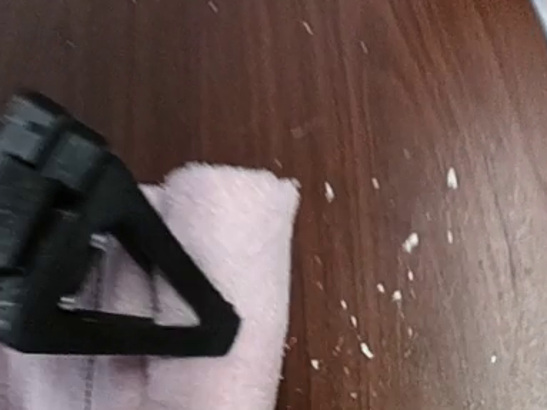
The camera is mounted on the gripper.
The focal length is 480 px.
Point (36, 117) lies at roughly 11 centimetres from the camera.
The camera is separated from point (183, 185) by 18 centimetres.
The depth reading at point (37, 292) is 12 centimetres.
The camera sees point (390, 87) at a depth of 21 centimetres.
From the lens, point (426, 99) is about 21 centimetres away.
